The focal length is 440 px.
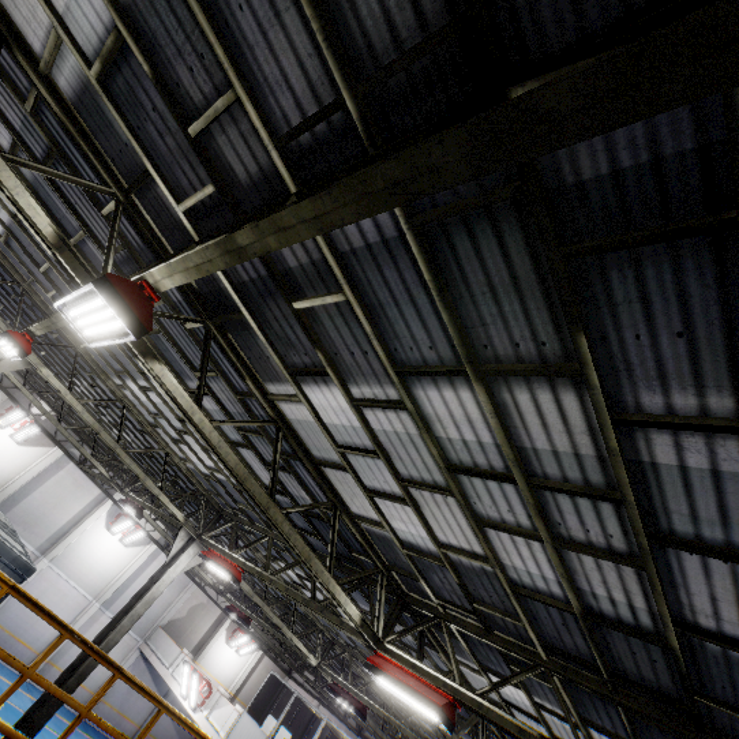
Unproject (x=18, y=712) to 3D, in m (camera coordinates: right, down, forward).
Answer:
(-15.15, 14.71, 19.34)

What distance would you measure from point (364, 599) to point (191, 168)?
10607 millimetres

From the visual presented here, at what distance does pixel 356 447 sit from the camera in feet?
20.4

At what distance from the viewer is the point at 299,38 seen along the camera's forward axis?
9.30ft

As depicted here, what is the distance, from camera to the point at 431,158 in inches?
64.8

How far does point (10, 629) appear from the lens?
22.3 m

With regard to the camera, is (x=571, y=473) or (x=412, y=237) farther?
(x=571, y=473)

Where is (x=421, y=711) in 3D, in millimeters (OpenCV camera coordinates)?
(851, 5590, 7516)

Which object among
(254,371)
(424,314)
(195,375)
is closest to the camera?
(424,314)

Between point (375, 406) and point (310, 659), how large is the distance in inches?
619

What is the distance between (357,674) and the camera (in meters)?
19.9

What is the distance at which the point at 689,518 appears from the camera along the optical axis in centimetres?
368

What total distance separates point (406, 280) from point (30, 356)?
11.1 m

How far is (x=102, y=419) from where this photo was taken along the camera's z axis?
16.8 metres

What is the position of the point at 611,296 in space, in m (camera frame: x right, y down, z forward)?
(1.56, -0.48, 2.83)

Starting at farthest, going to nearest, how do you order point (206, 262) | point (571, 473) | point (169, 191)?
point (169, 191), point (571, 473), point (206, 262)

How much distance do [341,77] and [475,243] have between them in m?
1.43

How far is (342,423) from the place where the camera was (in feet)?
19.7

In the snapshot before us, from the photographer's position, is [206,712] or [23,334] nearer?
[23,334]

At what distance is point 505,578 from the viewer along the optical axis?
19.9 ft

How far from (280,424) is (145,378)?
486 centimetres

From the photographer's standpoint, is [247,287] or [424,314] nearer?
[424,314]

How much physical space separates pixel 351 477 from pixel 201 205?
4502 millimetres
